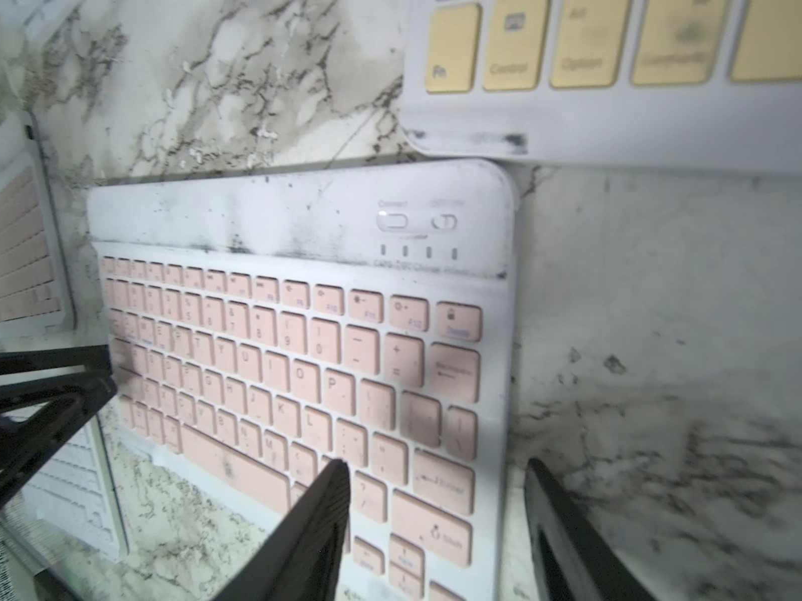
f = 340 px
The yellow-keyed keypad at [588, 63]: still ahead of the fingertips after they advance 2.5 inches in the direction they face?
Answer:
no
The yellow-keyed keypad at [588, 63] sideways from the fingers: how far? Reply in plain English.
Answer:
1.3 inches to the right, more or less.
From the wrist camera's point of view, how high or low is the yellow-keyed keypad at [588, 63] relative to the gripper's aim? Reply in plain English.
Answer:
Approximately 3.8 inches up.
